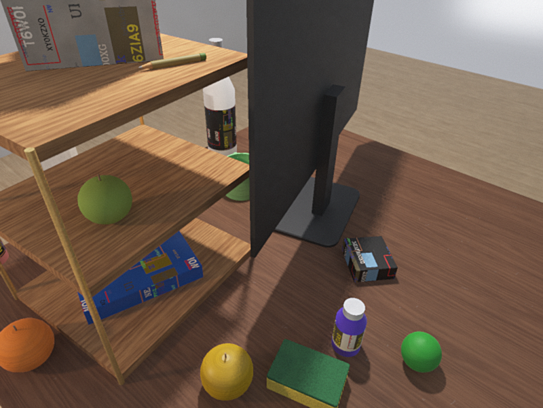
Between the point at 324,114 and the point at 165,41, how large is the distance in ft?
0.976

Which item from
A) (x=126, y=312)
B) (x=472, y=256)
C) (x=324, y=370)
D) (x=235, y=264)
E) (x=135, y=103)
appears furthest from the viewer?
(x=472, y=256)

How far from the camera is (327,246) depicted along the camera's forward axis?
799 mm

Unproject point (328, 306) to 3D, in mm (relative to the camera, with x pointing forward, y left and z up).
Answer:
(688, -98, -176)

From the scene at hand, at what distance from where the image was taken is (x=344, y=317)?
0.577m

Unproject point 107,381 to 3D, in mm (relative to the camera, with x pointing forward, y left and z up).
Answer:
(575, 236, -254)

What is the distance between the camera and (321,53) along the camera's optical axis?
2.097 ft

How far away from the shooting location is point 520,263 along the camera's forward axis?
77.9 cm

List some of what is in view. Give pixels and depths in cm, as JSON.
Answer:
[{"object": "monitor", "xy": [301, 114], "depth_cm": 63.0}, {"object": "pen", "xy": [175, 61], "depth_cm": 51.1}, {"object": "ball", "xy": [421, 351], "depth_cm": 56.5}, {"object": "box", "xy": [368, 259], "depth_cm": 73.6}]

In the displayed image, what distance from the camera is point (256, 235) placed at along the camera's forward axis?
1.930ft

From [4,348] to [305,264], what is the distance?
1.605ft

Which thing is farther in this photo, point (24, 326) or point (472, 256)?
point (472, 256)

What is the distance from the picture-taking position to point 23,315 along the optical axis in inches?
26.03

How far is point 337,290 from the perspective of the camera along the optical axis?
0.716m

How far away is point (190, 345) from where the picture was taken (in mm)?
623

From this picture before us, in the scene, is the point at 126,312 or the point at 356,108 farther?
the point at 356,108

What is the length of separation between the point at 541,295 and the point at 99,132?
0.766 meters

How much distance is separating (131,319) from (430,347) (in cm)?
45.7
